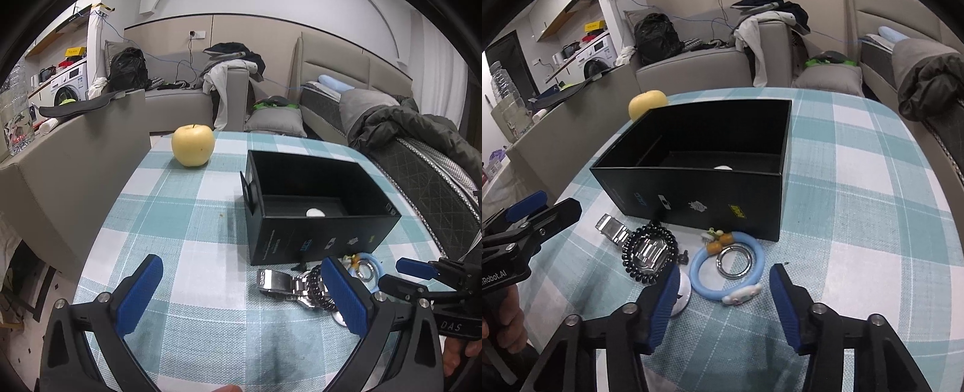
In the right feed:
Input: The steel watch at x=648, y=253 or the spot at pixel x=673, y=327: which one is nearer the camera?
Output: The spot at pixel x=673, y=327, I think.
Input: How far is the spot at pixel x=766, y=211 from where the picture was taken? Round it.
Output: Looks like 14 cm.
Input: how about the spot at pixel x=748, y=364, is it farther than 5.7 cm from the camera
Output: Yes.
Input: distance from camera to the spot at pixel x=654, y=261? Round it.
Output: Looks like 16 cm.
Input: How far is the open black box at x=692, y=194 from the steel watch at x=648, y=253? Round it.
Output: About 6 cm.
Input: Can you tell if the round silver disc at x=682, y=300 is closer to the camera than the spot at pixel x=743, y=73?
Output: Yes.
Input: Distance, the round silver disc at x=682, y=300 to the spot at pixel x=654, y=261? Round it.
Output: 4 cm or so.
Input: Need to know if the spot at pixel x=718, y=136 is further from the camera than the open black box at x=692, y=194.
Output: Yes.
